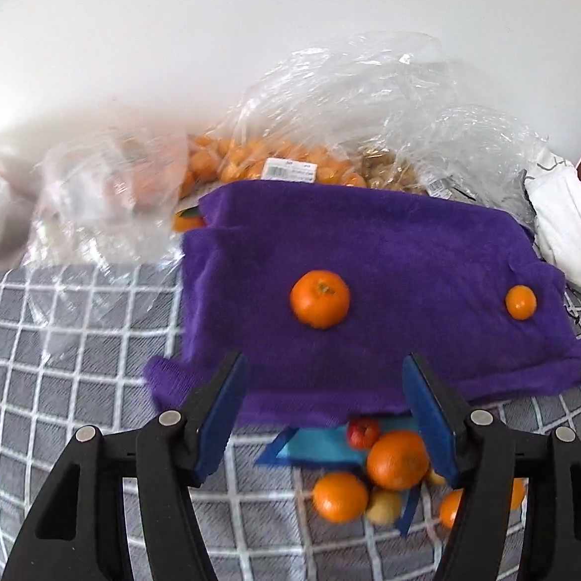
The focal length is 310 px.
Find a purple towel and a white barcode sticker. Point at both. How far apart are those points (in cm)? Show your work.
Purple towel: at (428, 269), depth ≈ 29.0 cm
White barcode sticker: at (276, 168), depth ≈ 31.8 cm
Difference in the image plane ≈ 19.2 cm
Depth difference = 31.8 - 29.0 = 2.8 cm
Distance = sqrt(difference in the image plane^2 + depth difference^2) = sqrt(19.2^2 + 2.8^2) = 19.4 cm
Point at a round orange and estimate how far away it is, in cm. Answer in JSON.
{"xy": [398, 463], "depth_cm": 15.2}
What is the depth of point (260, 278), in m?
0.25
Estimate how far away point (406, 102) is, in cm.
33.5
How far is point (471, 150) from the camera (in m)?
0.36
